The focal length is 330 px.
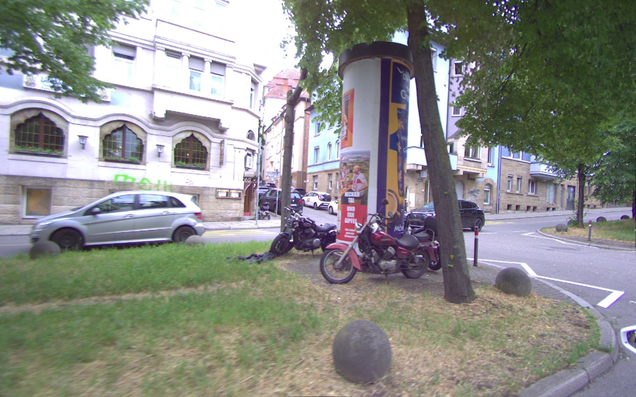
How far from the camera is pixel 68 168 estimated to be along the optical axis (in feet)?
46.6

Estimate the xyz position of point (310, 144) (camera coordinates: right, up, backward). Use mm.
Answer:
(-1181, 6323, -37906)

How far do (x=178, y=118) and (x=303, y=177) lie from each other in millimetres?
26009

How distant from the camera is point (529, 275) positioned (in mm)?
6422

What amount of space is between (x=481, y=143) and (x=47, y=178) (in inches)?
647

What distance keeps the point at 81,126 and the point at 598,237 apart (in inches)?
915

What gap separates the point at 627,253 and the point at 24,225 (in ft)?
68.3

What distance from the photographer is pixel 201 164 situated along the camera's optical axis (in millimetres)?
17019

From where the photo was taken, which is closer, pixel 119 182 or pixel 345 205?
pixel 345 205

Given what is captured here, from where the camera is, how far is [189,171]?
16.8 meters

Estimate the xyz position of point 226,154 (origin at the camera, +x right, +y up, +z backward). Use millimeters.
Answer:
(-5107, 2396, -17711)

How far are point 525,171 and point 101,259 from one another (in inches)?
1477

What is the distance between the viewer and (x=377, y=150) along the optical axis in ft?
20.0

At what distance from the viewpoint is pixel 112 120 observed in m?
15.0

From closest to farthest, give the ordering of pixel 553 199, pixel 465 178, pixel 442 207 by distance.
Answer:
pixel 442 207, pixel 465 178, pixel 553 199

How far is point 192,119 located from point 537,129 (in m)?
15.4

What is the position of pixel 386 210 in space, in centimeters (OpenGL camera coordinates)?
(123, -17, -604)

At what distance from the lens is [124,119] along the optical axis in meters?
15.3

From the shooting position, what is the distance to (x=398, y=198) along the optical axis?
6.28 meters

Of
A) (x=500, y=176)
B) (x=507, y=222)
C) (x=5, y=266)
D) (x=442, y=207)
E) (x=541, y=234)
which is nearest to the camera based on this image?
(x=442, y=207)

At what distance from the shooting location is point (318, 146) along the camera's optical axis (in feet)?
117

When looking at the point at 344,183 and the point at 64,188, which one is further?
the point at 64,188

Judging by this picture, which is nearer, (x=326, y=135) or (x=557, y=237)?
(x=557, y=237)
